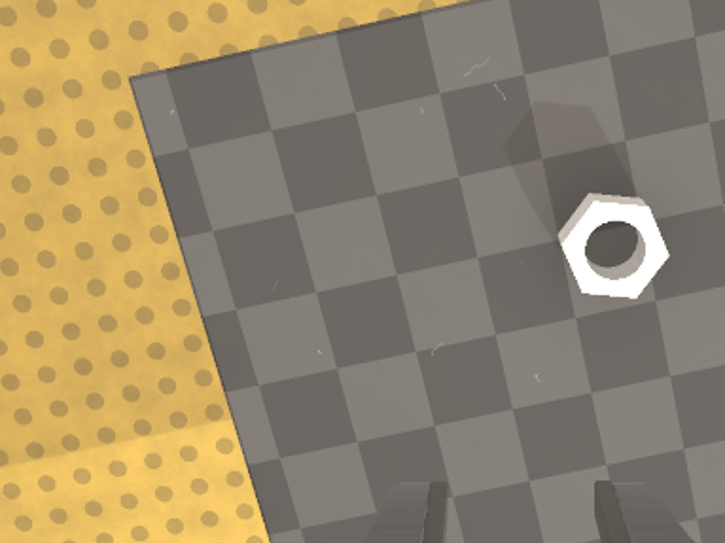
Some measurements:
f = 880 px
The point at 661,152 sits thirty-five centimetres from the camera.
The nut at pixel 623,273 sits thirty-six centimetres from the camera.
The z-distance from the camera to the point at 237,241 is thirty-nine centimetres.
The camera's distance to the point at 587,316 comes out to thirty-eight centimetres.
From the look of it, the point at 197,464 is one hundred thirty-five centimetres from the camera.
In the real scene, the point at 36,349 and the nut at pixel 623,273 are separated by one hundred fourteen centimetres, point to point.
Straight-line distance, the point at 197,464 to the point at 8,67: sixty centimetres.
